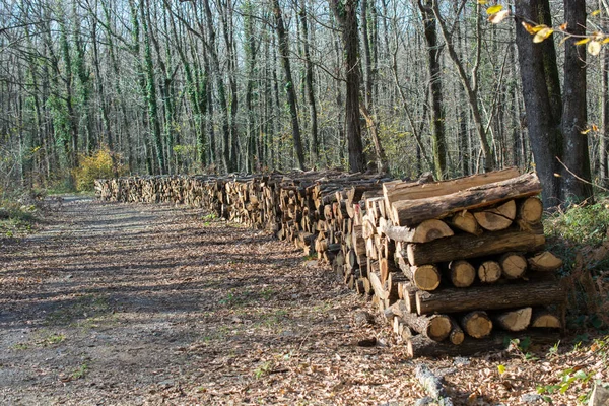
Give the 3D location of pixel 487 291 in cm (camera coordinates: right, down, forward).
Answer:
(156, 76, 482)

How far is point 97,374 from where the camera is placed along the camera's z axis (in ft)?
16.1

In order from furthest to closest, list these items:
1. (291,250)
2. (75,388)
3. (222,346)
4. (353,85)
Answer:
(353,85)
(291,250)
(222,346)
(75,388)

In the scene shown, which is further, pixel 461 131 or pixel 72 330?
pixel 461 131

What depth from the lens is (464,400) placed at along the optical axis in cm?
386

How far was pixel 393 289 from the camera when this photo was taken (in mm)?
5645

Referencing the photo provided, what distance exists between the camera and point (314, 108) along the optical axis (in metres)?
21.5

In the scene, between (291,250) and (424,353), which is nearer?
(424,353)

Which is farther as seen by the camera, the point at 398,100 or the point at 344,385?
the point at 398,100

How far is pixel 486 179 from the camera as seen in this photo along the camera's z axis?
526cm

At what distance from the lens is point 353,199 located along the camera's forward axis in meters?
7.46

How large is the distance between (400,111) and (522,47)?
18.4 meters

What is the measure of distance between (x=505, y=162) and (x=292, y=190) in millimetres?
14540

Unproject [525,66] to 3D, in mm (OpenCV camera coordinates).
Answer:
(3278, -2027, 8375)

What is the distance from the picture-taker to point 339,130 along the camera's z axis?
2988 cm

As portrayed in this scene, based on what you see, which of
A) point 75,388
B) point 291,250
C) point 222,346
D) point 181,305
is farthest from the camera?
point 291,250

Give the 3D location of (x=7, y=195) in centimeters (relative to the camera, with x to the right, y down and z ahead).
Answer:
(-955, -24, 1814)

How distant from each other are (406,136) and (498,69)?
4990mm

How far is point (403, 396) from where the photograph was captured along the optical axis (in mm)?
4066

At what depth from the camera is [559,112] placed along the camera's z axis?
27.4 ft

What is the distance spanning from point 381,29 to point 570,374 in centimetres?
3332

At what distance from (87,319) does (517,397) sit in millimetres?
4933

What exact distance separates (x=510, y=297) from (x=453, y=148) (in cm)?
2887
